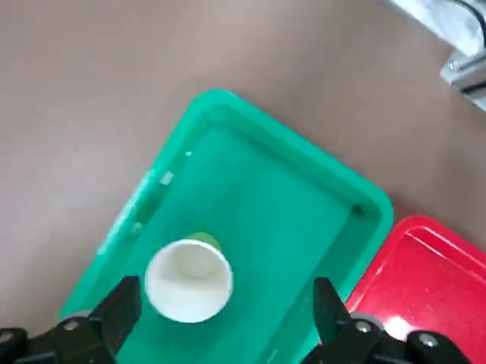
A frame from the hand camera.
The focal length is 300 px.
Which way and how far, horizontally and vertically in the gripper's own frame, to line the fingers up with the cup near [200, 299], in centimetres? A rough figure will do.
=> Aligning the claw with the cup near [200, 299] in the end effector's frame takes 3 cm to the left and 6 cm down.
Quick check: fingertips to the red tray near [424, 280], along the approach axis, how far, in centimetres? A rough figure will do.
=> I'd say 20 cm.
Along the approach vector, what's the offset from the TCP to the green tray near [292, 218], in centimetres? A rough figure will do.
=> About 20 cm.
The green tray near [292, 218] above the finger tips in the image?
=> Yes.
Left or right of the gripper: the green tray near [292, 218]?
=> My answer: right.
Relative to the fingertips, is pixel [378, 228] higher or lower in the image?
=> In the image, pixel [378, 228] appears higher than the fingertips.
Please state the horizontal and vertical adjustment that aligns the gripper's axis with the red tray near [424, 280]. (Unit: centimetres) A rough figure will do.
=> The gripper should go 23 cm to the right and 9 cm down.
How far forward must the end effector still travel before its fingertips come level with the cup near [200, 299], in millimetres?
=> 99 mm.
